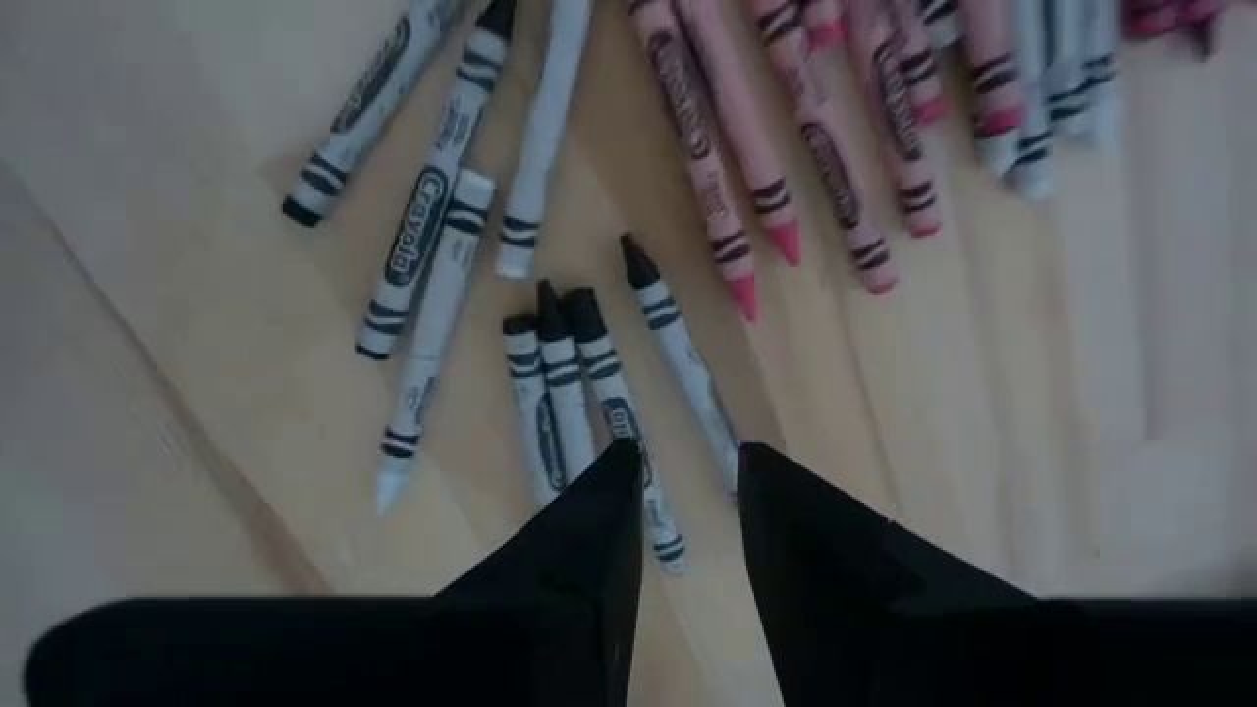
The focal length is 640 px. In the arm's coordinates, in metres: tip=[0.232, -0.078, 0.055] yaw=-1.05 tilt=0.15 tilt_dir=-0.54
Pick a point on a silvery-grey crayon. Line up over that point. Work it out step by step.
Silvery-grey crayon: pixel (600, 360)
Going straight down, the gripper lands at: (638, 357)
Offset right in the picture ≈ -0.011 m
Offset up in the picture ≈ 0.002 m
Picture right, in the arm's axes = (cos(yaw), sin(yaw)) = (cos(-1.05), sin(-1.05)) = (0.498, -0.867)
Picture up, in the arm's axes = (-sin(yaw), cos(yaw)) = (0.867, 0.498)
Move = offset right × picture right + offset up × picture up = -0.011 × (0.498, -0.867) + 0.002 × (0.867, 0.498) = (-0.004, 0.011) m
Target = tip + move = (0.232, -0.078) + (-0.004, 0.011) = (0.228, -0.067) m
Length of the move = √((-0.004)² + 0.011²) = 0.012 m
Lined up to begin with (within 0.02 m)? 0.012 < 0.02, so yes
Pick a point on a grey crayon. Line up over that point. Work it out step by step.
Grey crayon: pixel (543, 444)
Going straight down, the gripper lands at: (638, 357)
Offset right in the picture ≈ -0.026 m
Offset up in the picture ≈ -0.022 m
Picture right, in the arm's axes = (cos(yaw), sin(yaw)) = (cos(-1.05), sin(-1.05)) = (0.498, -0.867)
Picture up, in the arm's axes = (-sin(yaw), cos(yaw)) = (0.867, 0.498)
Move = offset right × picture right + offset up × picture up = -0.026 × (0.498, -0.867) + (-0.022) × (0.867, 0.498) = (-0.032, 0.012) m
Target = tip + move = (0.232, -0.078) + (-0.032, 0.012) = (0.200, -0.066) m
Length of the move = √((-0.032)² + 0.012²) = 0.034 m
Lined up to begin with (within 0.02 m)? 0.034 ≥ 0.02, so no
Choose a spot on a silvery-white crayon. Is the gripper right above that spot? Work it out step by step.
Silvery-white crayon: pixel (399, 61)
Going straight down, the gripper lands at: (638, 357)
Offset right in the picture ≈ -0.055 m
Offset up in the picture ≈ 0.071 m
Picture right, in the arm's axes = (cos(yaw), sin(yaw)) = (cos(-1.05), sin(-1.05)) = (0.498, -0.867)
Picture up, in the arm's axes = (-sin(yaw), cos(yaw)) = (0.867, 0.498)
Move = offset right × picture right + offset up × picture up = -0.055 × (0.498, -0.867) + 0.071 × (0.867, 0.498) = (0.034, 0.083) m
Target = tip + move = (0.232, -0.078) + (0.034, 0.083) = (0.266, 0.005) m
Length of the move = √(0.034² + 0.083²) = 0.090 m
Lined up (within 0.02 m)? 0.090 ≥ 0.02, so no
